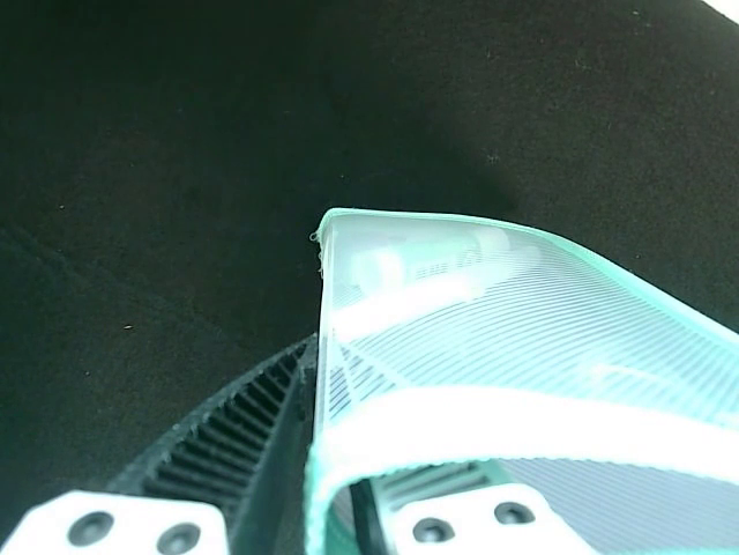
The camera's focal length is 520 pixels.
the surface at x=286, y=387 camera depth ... 12 cm.
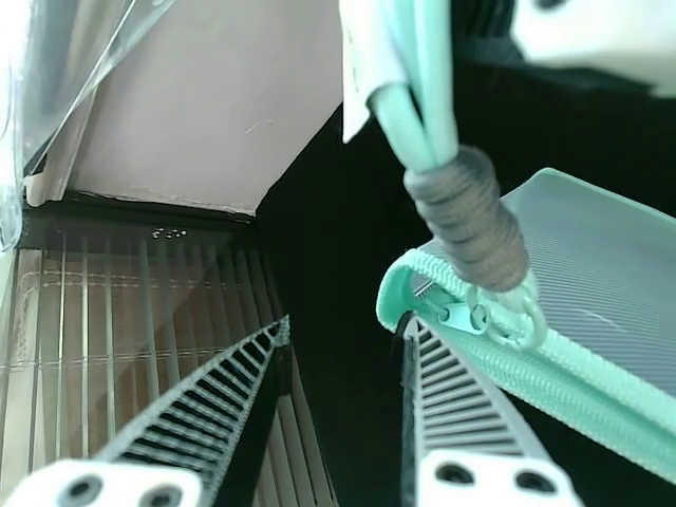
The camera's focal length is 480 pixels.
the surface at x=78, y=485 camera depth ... 7 cm.
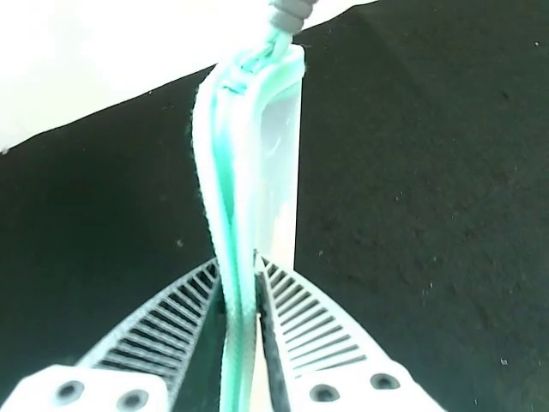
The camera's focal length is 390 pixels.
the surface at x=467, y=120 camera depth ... 39 cm.
